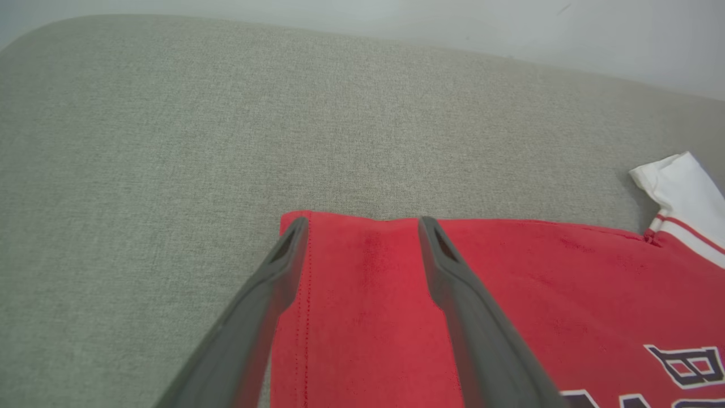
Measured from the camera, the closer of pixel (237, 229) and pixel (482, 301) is pixel (482, 301).
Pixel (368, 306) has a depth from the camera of 5.9 inches.
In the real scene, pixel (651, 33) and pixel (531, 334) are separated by 21.3 inches, point to point.
